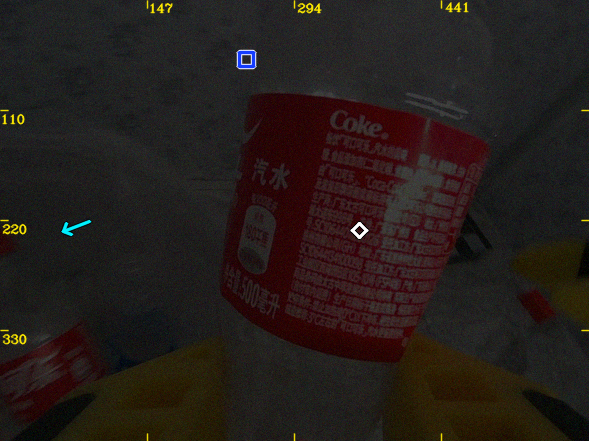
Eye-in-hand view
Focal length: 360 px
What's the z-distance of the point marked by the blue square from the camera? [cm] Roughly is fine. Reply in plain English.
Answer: From where the picture was taken, the point marked by the blue square is about 50cm away.
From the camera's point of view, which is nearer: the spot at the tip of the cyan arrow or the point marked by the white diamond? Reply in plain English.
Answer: Between the spot at the tip of the cyan arrow and the point marked by the white diamond, the lens is nearest to the point marked by the white diamond.
